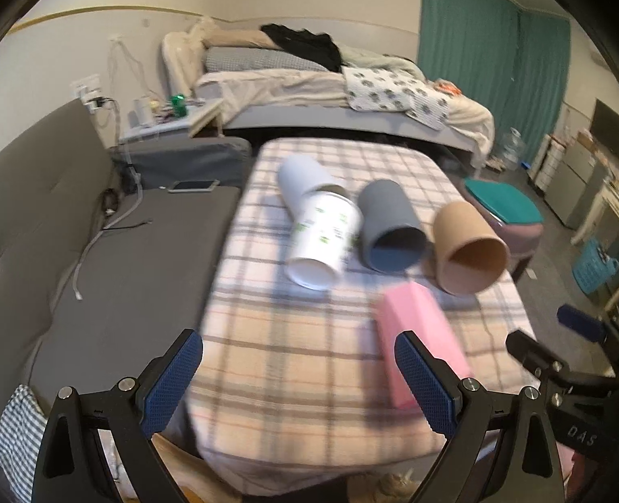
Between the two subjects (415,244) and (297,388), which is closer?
(297,388)

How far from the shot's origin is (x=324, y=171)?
0.980ft

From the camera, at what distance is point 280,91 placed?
3.903ft

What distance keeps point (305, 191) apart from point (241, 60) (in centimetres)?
151.4

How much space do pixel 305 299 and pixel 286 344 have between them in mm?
51

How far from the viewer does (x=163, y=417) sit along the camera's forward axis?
0.198 ft

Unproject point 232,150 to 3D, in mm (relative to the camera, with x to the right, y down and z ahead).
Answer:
(-235, -316, 696)

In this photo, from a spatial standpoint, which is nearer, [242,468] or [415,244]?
[242,468]

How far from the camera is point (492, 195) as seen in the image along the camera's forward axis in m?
0.52

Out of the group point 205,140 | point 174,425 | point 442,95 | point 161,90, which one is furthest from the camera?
point 442,95

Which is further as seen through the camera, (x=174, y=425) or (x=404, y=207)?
(x=174, y=425)

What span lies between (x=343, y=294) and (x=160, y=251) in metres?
0.50

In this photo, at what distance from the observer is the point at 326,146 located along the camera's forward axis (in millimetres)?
508

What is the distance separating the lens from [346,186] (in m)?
0.39

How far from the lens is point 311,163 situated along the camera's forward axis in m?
0.31

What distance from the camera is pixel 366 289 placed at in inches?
9.93

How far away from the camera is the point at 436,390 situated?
2.64 inches

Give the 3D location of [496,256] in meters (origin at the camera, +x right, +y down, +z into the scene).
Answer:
(0.212, 0.002, 0.222)

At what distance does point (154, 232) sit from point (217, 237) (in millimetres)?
192

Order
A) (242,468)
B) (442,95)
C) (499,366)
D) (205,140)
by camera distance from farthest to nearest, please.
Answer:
(442,95)
(205,140)
(499,366)
(242,468)

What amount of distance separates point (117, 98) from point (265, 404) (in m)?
1.28

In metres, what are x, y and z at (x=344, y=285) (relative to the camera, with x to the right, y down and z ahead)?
(0.036, 0.036, 0.254)

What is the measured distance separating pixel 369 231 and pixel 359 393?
15.2cm
